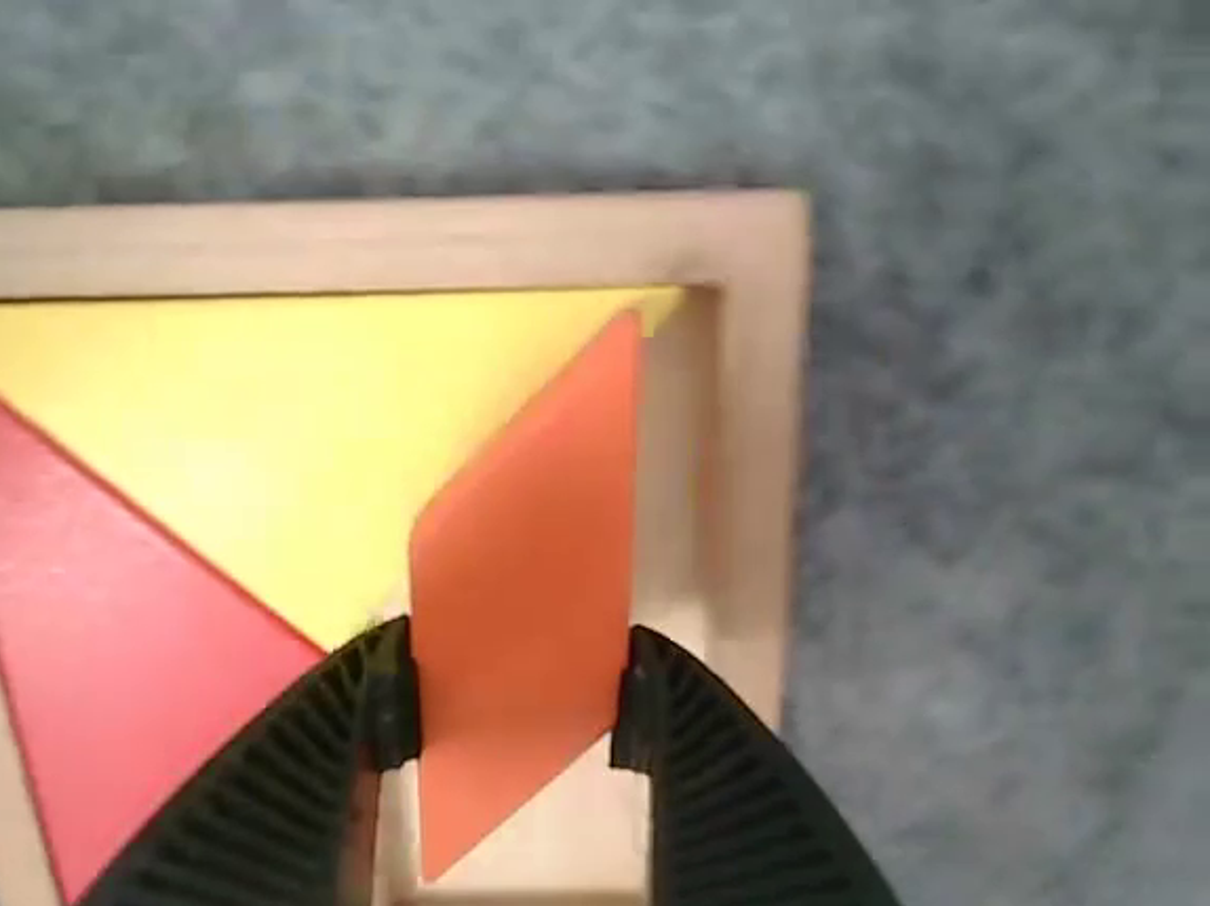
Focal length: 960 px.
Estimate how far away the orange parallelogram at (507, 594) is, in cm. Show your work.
Physical size ≈ 2.7 cm
Endpoints: (409, 590), (628, 601)
Size in the image = √((628 − 409)² + (601 − 590)²) = 219 px
Depth = focal length × physical size / size in the image = 960 × 2.7 / 219 = 11.8 cm
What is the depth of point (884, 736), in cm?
15.1
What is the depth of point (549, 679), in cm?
12.1
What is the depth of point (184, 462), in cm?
13.0
